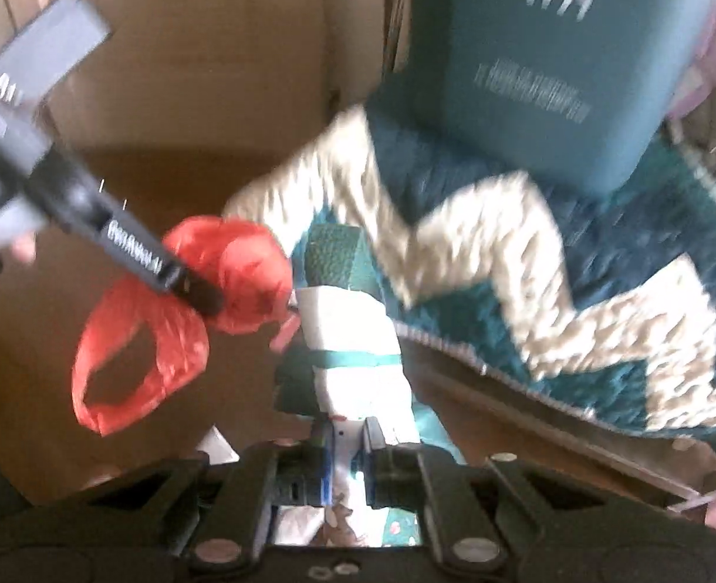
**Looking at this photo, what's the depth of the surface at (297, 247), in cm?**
38.2 centimetres

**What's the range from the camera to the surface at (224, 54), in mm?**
739 millimetres

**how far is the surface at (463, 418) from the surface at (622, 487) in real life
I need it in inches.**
11.1 inches

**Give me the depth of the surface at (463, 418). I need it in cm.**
60.4 centimetres

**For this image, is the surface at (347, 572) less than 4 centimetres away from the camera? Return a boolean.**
False

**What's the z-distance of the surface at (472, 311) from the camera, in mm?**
362 millimetres

